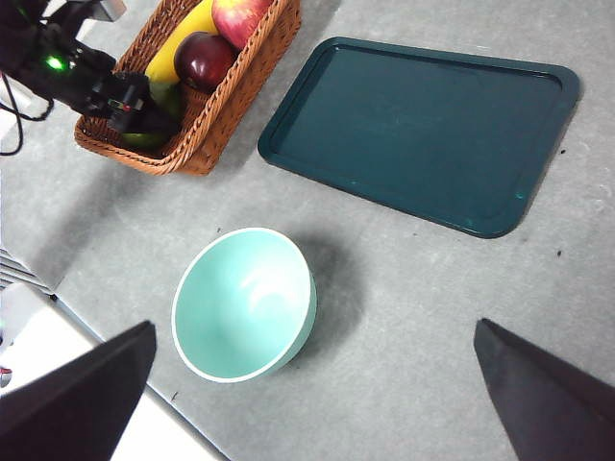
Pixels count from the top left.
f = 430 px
<question>How far does the camera sit from the avocado at (144,141) (mm)?</question>
<answer>around 487mm</answer>
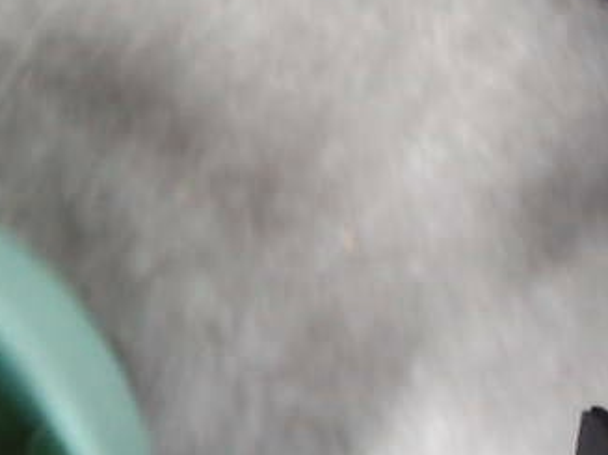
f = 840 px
<question>How far does the camera sit from pixel (64,240) (mm)?</question>
<answer>around 151mm</answer>
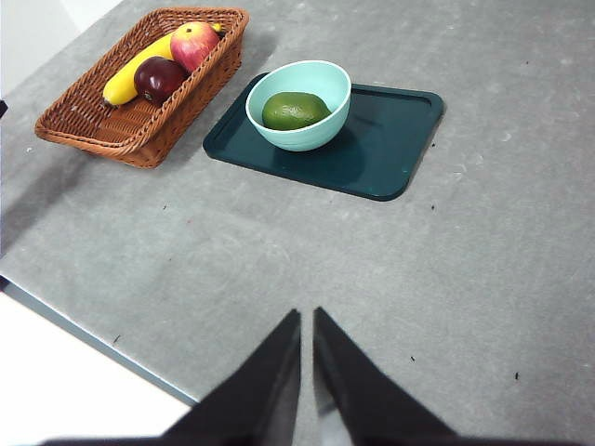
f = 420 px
<question>How far does the camera sit from the pale green bowl at (298,138) (mm)?</question>
<answer>around 443mm</answer>
